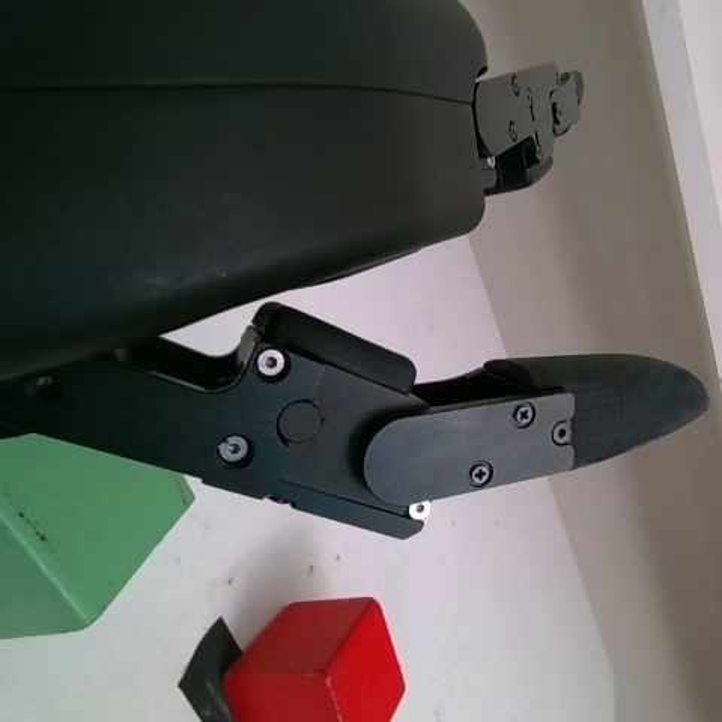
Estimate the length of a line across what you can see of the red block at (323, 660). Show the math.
Actual size ≈ 6.0 cm
Edges: (238, 660), (396, 660)
Size in pixels = 396 − 238 = 158 px
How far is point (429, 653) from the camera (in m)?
0.365
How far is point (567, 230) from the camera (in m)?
0.584
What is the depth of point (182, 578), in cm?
20.0
